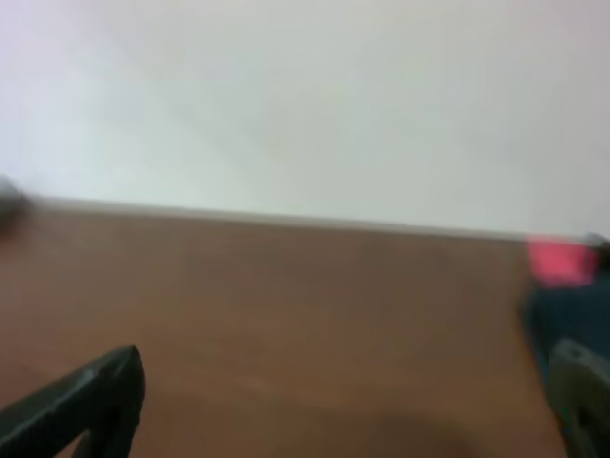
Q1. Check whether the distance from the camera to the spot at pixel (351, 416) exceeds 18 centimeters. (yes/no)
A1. Yes.

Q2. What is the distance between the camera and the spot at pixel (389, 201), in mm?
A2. 594 millimeters.

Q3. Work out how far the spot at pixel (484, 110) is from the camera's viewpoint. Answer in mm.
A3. 520 millimeters.

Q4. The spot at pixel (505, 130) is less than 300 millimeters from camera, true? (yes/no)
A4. No.

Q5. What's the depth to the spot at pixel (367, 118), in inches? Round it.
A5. 22 inches.

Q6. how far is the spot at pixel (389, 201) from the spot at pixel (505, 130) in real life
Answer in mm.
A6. 183 millimeters.

